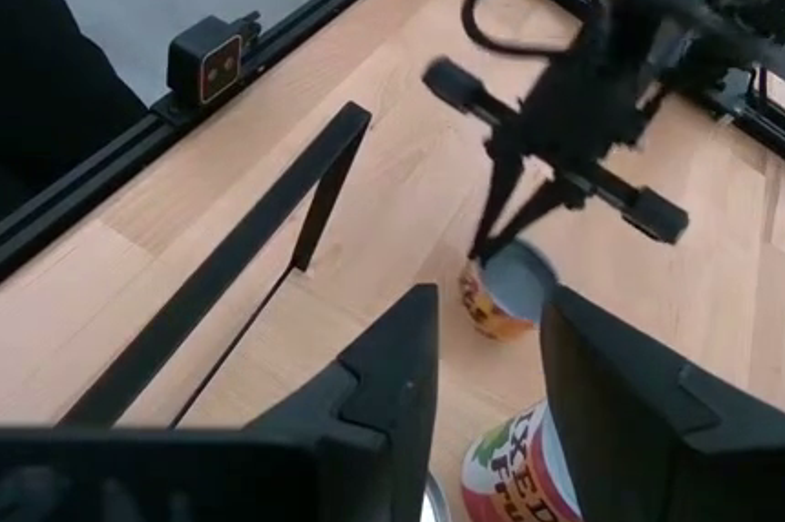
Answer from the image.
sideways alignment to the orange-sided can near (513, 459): Right 2.6 centimetres.
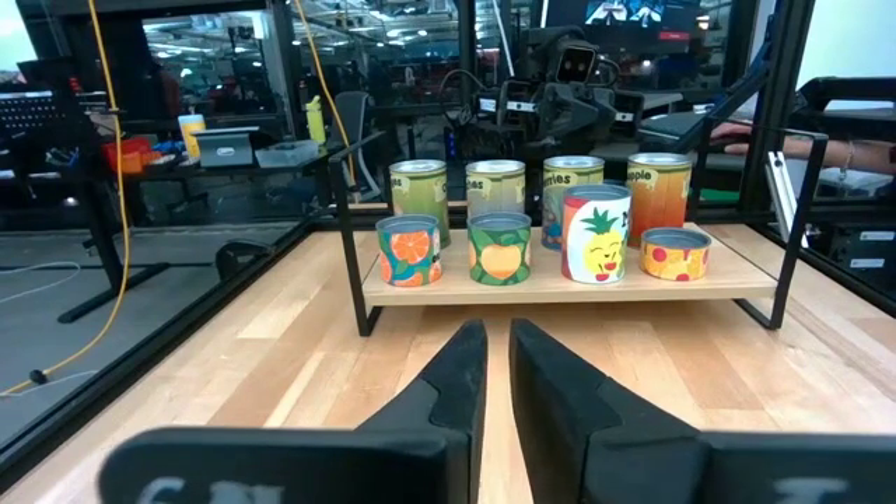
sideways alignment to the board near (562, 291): Right 9.5 centimetres.
